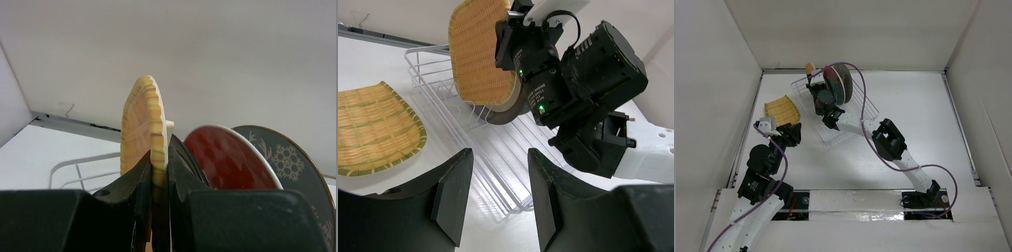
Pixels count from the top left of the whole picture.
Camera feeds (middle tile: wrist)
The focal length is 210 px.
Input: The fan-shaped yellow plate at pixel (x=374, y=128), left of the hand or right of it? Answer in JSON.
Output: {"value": "left"}
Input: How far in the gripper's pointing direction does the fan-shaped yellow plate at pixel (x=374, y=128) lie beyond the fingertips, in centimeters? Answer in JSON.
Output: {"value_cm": 17.9}
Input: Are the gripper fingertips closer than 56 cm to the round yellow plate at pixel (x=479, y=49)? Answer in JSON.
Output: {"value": true}
